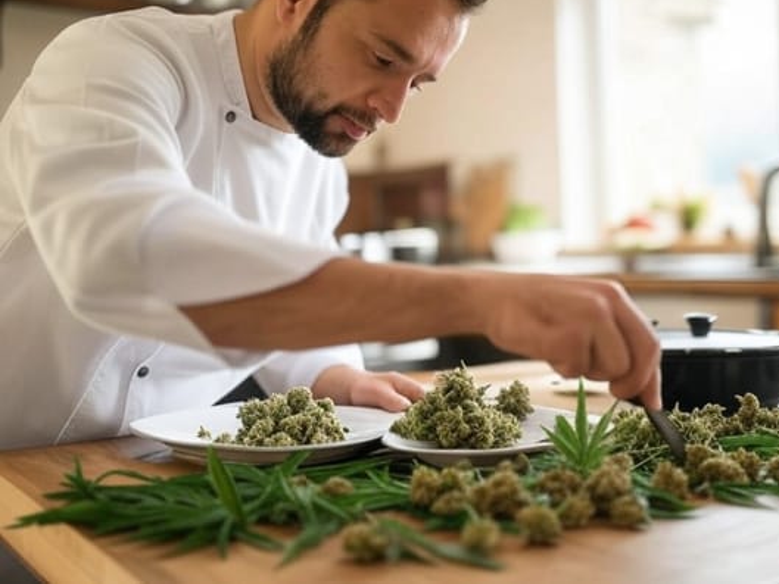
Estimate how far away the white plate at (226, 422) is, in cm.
102.2
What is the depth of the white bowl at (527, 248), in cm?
436.7
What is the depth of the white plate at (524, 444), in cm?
89.9
